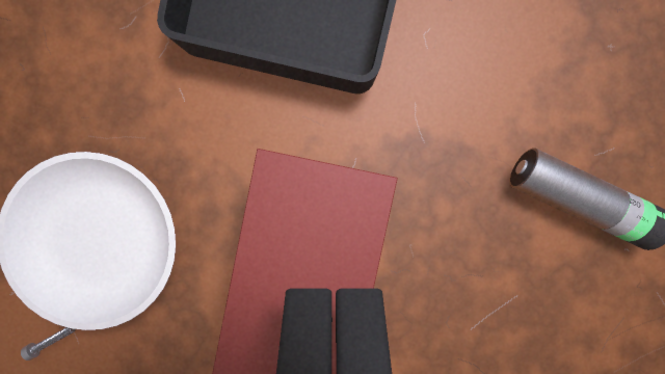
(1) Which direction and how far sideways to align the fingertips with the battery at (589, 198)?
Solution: From here, 0.114 m to the right.
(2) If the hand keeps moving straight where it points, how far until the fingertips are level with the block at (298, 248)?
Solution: 0.028 m or so.
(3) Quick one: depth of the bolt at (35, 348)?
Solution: It's about 0.194 m away.
